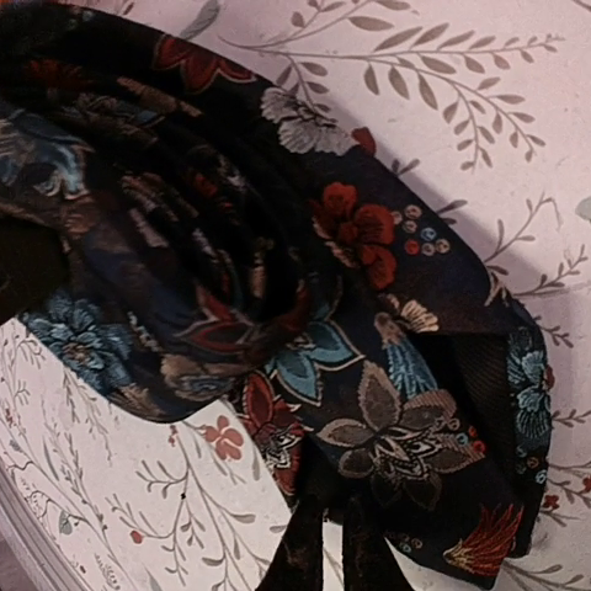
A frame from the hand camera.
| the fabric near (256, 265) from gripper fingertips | 6.1 cm |
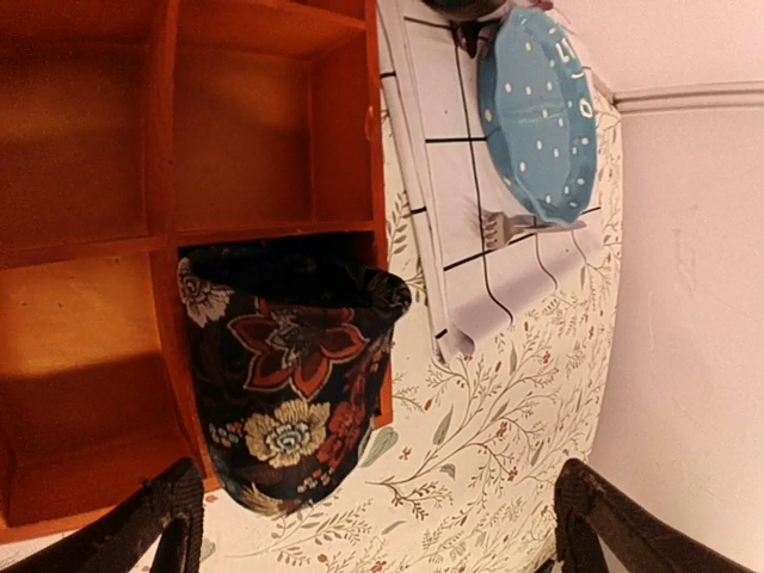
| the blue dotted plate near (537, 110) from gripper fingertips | 32.6 cm |
